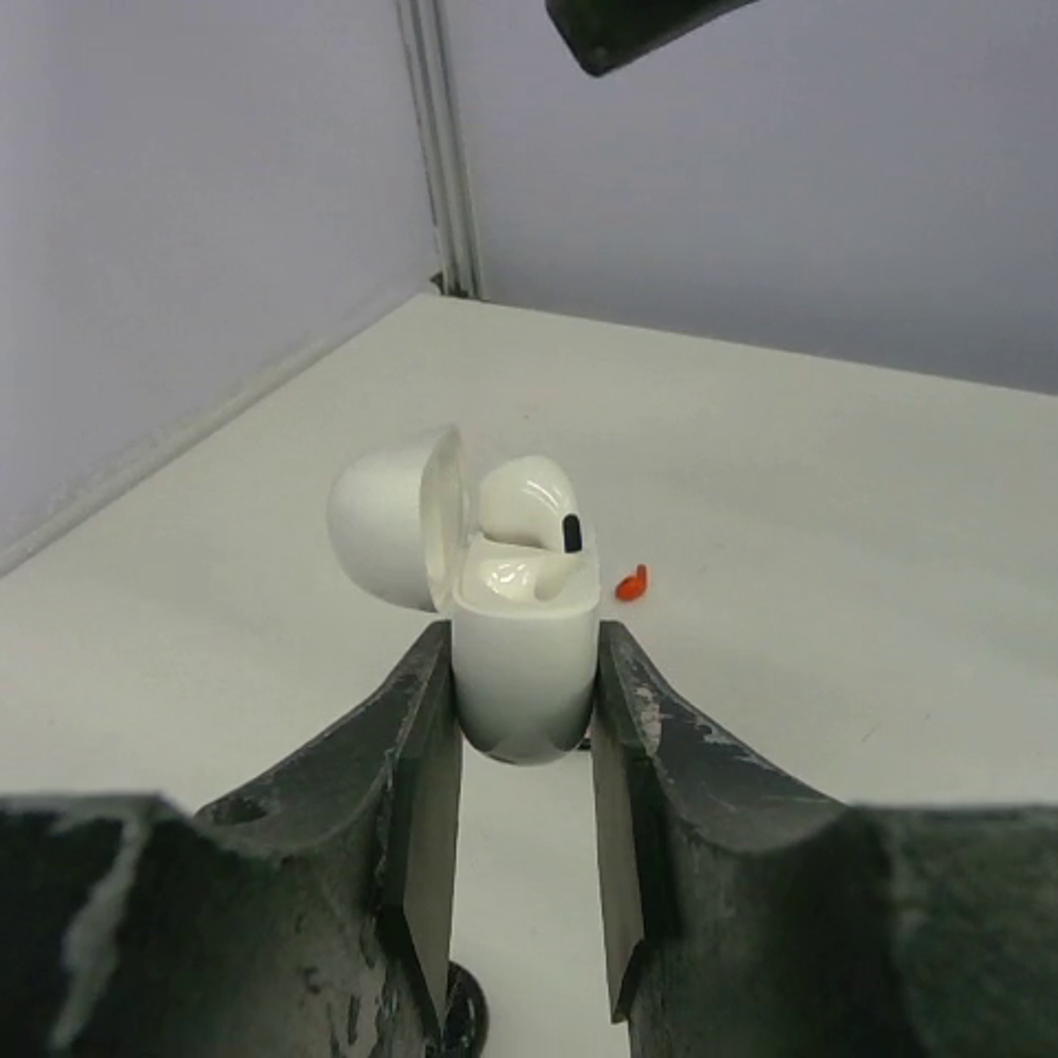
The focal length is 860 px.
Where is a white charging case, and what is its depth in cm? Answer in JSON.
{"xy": [519, 605], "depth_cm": 11.1}
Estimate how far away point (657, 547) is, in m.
0.567
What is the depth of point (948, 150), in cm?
67.1
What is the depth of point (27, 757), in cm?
47.4
